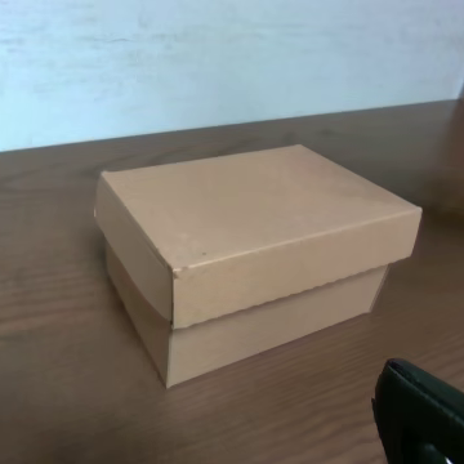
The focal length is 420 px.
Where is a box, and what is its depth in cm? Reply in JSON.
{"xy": [255, 237], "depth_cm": 25.4}
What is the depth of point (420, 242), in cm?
45.4
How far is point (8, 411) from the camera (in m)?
0.266
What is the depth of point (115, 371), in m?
0.296
